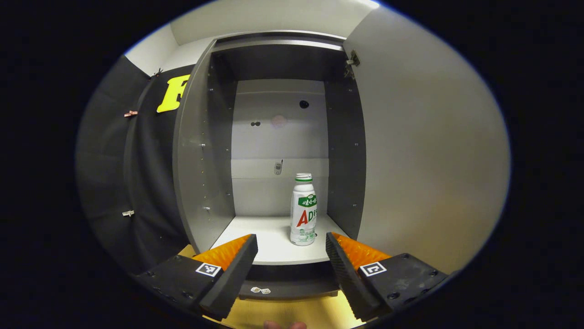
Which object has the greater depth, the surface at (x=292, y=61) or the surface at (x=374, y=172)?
the surface at (x=292, y=61)

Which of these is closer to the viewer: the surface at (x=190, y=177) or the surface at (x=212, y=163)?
the surface at (x=190, y=177)

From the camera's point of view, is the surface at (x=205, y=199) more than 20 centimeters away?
yes

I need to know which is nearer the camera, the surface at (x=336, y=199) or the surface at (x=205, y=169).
the surface at (x=205, y=169)

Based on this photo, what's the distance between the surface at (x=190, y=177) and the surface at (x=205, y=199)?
8.5 centimeters

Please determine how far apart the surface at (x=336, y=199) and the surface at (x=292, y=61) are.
52.9 centimeters

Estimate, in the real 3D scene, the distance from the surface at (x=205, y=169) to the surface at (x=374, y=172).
36.8 centimeters

